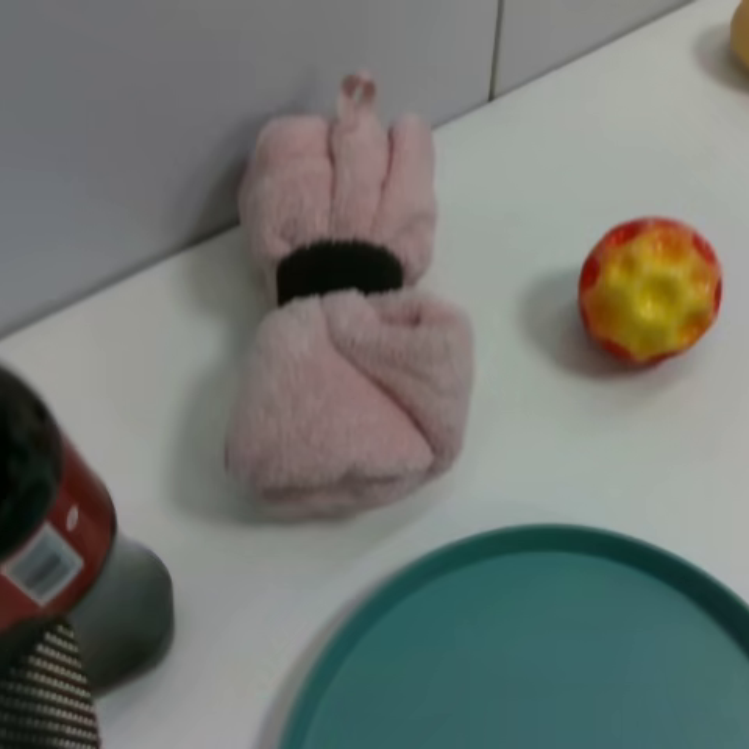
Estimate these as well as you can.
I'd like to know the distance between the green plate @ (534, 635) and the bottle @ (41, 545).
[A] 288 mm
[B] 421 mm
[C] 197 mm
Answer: [C] 197 mm
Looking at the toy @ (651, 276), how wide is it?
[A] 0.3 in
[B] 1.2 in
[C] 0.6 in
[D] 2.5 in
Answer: [D] 2.5 in
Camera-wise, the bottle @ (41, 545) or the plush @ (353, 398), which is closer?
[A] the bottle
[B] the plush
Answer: [A] the bottle
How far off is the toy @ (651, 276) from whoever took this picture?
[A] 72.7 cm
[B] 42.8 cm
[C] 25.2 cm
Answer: [B] 42.8 cm
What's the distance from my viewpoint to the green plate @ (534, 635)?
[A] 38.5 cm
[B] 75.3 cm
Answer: [A] 38.5 cm
